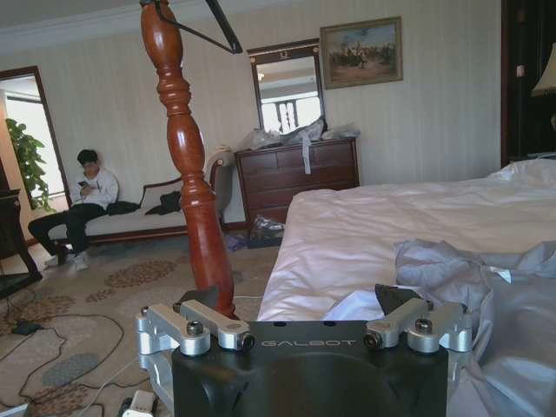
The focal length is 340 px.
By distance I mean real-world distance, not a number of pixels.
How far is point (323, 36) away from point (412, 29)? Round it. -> In the real scene, point (323, 36) and point (412, 29) are separated by 90cm, point to point.
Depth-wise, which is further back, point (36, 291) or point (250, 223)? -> Between point (36, 291) and point (250, 223), the more distant from the lens is point (250, 223).
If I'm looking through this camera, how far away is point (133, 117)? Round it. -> Point (133, 117) has a depth from the camera of 386cm.
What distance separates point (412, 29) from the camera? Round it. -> Point (412, 29) lies at roughly 346cm from the camera.
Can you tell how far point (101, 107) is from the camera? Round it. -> From where the picture was taken, point (101, 107) is about 386cm away.
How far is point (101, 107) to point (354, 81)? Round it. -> From point (101, 107) to point (354, 81) it is 283cm.
